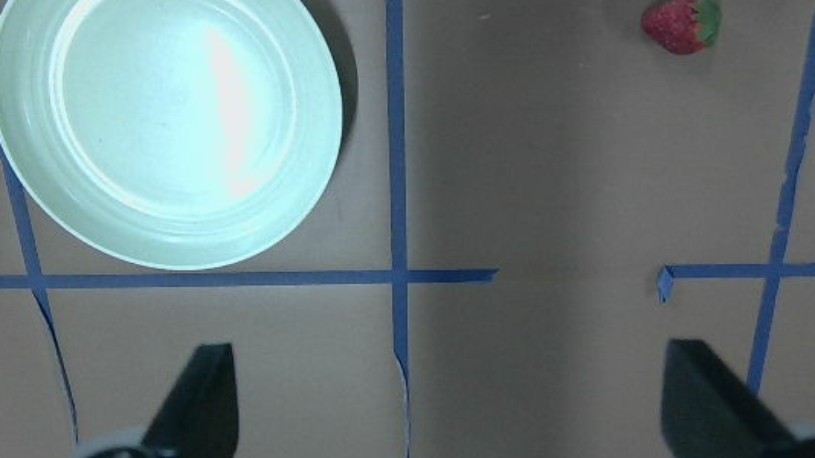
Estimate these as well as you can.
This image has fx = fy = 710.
fingertip aim correction toward the pale green plate at [167, 95] ... left: 0.152m / up: 0.036m
the pale green plate at [167, 95] ahead of fingertips along the approach axis ... 0.267m
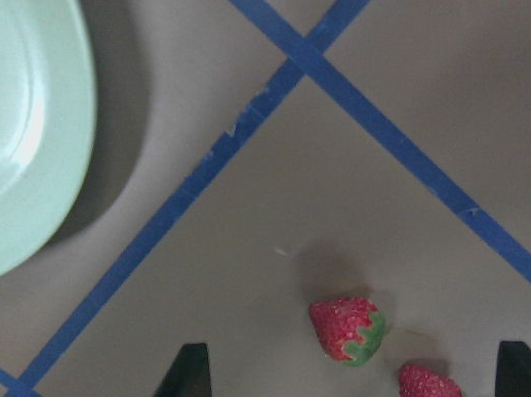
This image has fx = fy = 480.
fingertip aim correction toward the plate at [27, 122] ... left: 0.136m / up: 0.079m
the plate at [27, 122] ahead of fingertips along the approach axis ... 0.058m
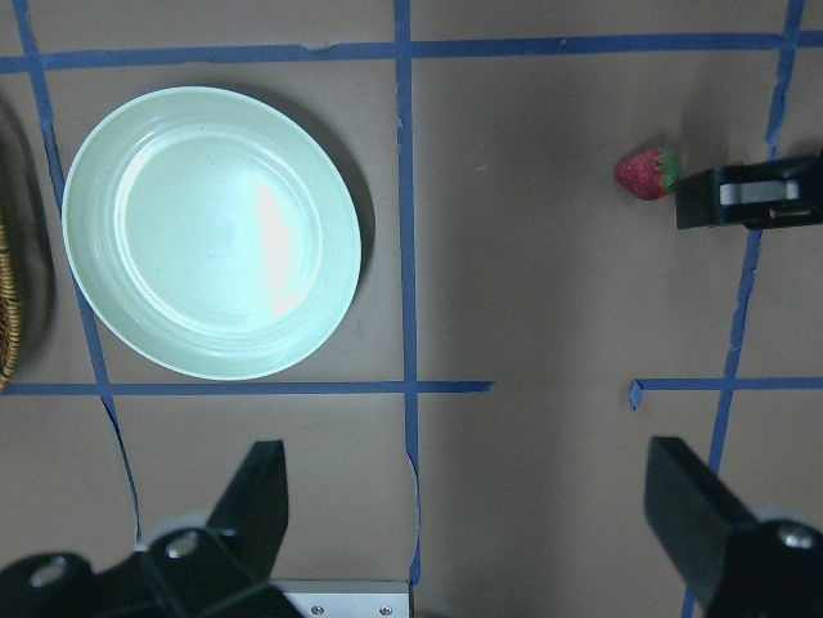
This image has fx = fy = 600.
fingertip aim correction toward the plate at [212, 232] ... left: 0.162m / up: 0.036m
the plate at [212, 232] ahead of fingertips along the approach axis ... 0.265m
